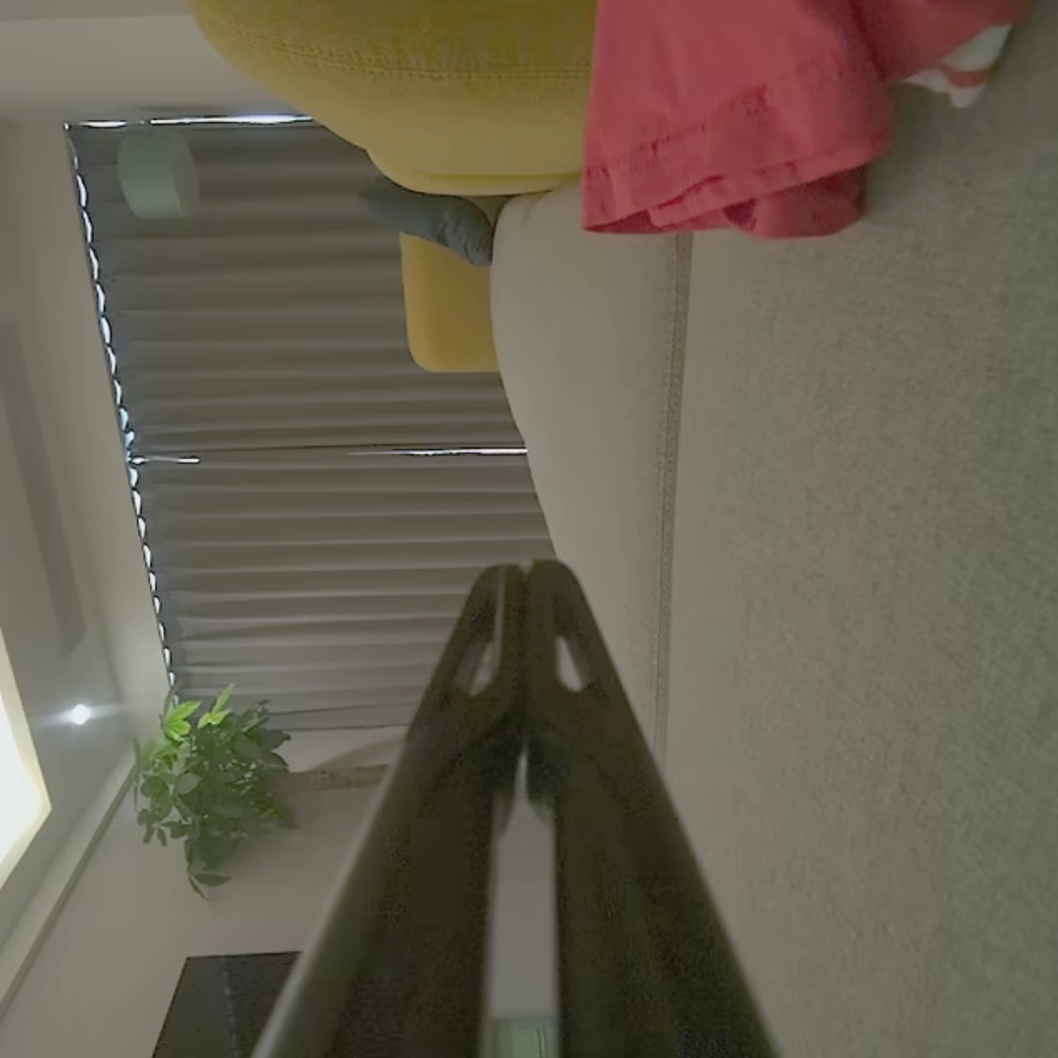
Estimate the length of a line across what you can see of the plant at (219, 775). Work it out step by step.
True span ≈ 69.6 cm
Edge pixels: (145, 837), (275, 730)
Apparent span = √((275 − 145)² + (837 − 730)²) = 168 px
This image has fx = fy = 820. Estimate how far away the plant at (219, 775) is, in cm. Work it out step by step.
Depth = focal length × true span / apparent span = 820 × 69.6 / 168 = 339.7 cm
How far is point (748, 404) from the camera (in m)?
0.296
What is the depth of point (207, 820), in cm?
345.5
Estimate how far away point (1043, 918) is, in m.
0.161
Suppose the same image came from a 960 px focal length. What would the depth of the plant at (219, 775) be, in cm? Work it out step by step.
Depth = focal length × true span / apparent span = 960 × 69.6 / 168 = 397.7 cm
